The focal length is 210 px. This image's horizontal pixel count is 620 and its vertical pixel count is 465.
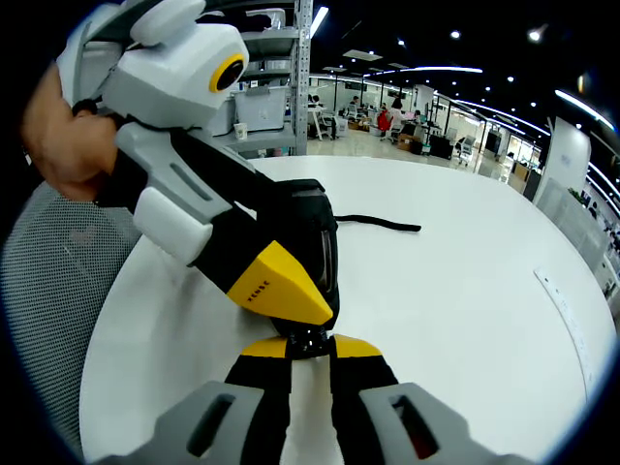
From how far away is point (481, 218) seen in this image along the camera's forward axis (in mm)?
291

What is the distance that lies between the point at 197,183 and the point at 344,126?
473.3 cm

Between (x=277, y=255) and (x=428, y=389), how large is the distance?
0.137 metres

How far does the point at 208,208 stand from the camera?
0.222ft

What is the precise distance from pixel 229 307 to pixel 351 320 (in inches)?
3.80

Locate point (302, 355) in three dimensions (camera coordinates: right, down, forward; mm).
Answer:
(-7, 71, 114)

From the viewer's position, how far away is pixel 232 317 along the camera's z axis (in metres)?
0.142

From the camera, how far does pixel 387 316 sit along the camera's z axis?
5.87 inches

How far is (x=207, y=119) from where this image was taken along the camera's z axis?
108 millimetres

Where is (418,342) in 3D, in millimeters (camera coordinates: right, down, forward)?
(81, 78, 129)

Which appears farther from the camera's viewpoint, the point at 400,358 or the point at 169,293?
the point at 169,293

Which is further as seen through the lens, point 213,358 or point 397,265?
point 397,265

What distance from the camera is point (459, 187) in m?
0.405

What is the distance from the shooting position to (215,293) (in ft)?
0.520

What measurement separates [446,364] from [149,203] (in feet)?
0.647

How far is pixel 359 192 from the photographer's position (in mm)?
319

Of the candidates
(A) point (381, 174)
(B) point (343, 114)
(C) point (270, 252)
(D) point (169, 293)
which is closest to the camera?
(C) point (270, 252)

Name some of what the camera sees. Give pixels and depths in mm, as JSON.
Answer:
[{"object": "small dark end hook", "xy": [308, 339], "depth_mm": 116}]
